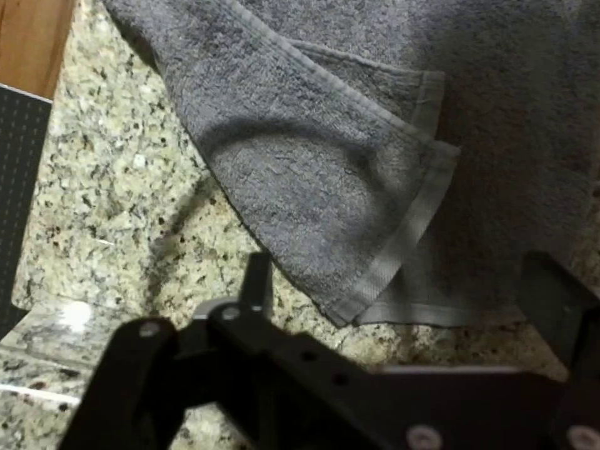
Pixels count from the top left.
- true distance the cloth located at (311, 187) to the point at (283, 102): 0.058m.
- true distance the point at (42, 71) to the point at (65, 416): 1.092m.
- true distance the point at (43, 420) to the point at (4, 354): 0.045m.
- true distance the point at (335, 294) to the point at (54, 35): 1.096m.
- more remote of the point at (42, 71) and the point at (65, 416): The point at (42, 71).
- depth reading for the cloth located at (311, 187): 0.305m.
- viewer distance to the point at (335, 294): 0.324m.
